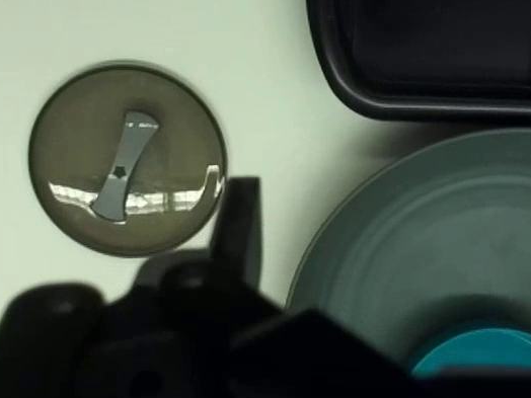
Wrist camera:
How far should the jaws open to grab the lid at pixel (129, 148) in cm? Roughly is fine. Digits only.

11

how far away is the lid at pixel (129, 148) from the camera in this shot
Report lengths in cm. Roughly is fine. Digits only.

42

